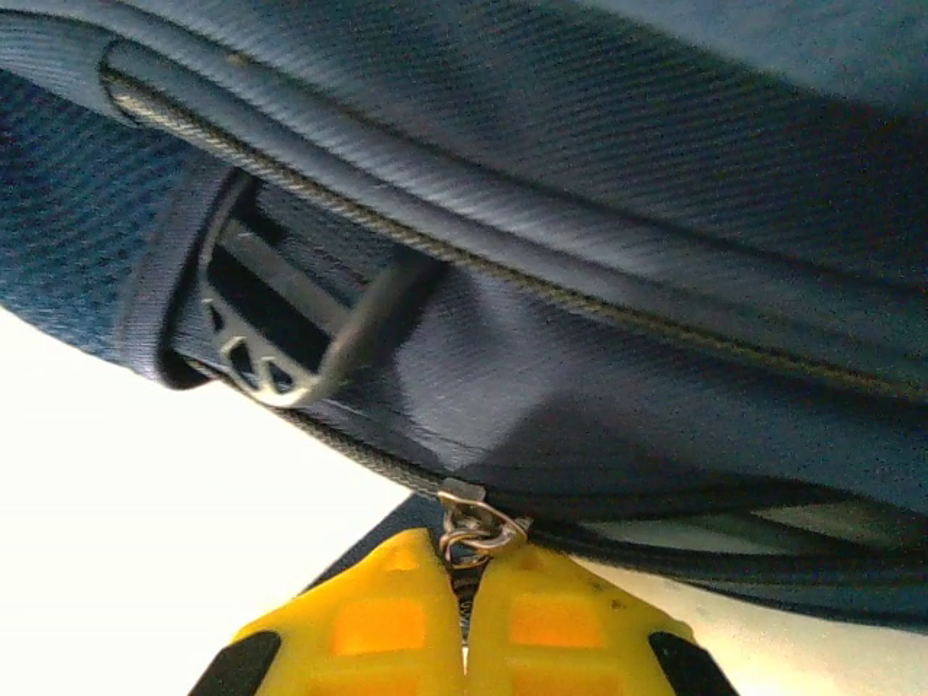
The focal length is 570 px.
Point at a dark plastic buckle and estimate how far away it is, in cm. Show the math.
Position in the image: (292, 344)
Endpoints: (199, 265), (386, 348)
Span in pixels = sqrt((386 - 199)^2 + (348 - 265)^2) = 205 px
Physical span ≈ 3.0 cm
Depth = focal length * physical span / span in pixels = 570 * 3.0 / 205 = 8.3 cm
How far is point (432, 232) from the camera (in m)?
0.066
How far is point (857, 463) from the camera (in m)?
0.066
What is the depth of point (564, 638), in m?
0.071
